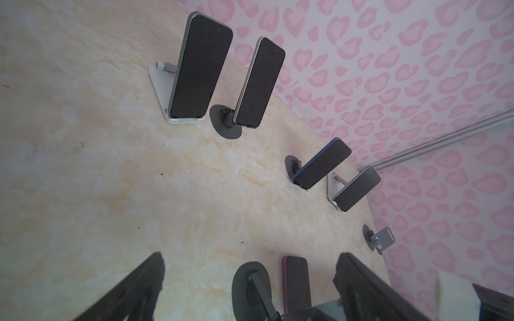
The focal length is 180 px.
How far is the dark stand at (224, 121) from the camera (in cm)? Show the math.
True size ≈ 8.2 cm
Opposite edges: (218, 104), (232, 139)
Size in the image = √((232 - 218)² + (139 - 104)²) = 38 px
Depth = focal length × true size / size in the image = 180 × 8.2 / 38 = 38.8 cm
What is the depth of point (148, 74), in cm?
32.1
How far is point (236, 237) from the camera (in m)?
0.31
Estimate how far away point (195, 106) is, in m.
0.31
